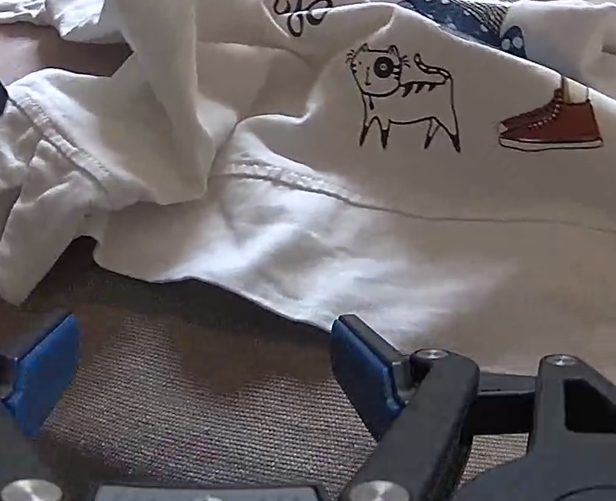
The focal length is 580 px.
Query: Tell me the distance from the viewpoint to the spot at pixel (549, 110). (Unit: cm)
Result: 18.8 cm
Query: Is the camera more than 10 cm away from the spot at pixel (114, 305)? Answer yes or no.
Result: Yes
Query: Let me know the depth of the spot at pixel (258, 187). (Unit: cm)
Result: 21.8 cm
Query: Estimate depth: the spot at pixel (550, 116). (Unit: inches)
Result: 7.4 in
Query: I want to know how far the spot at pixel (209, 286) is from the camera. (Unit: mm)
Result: 202 mm
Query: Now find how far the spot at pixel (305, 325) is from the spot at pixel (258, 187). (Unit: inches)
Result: 2.3 in
